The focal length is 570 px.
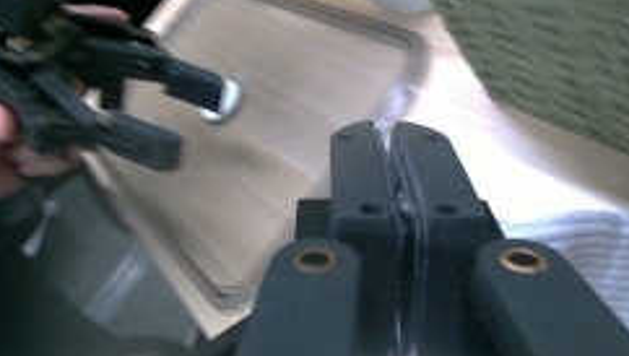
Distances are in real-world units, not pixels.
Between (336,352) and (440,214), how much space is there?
0.03 metres

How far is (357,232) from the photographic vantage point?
0.08 m

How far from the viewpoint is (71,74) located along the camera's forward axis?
33.6cm

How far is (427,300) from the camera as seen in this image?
0.271ft

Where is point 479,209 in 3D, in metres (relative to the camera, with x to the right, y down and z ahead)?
(0.024, 0.004, 0.081)

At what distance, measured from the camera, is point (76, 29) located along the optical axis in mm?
335

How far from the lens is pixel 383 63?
1.152ft

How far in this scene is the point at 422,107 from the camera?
32.0 centimetres

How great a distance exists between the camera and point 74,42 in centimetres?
33.0

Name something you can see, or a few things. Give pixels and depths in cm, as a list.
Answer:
- sock (599, 258): 13.5 cm

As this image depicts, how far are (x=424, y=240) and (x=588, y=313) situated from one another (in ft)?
0.08

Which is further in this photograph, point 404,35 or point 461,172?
point 404,35

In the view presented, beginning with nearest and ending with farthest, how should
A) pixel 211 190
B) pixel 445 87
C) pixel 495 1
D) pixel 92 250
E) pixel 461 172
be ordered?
pixel 461 172
pixel 495 1
pixel 445 87
pixel 211 190
pixel 92 250

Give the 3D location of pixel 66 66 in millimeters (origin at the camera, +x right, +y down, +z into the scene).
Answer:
(-145, -66, 330)

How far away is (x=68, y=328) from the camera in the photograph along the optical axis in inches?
21.08

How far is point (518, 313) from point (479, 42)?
0.21 m

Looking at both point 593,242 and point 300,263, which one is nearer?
point 300,263

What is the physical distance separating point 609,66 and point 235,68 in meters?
0.31
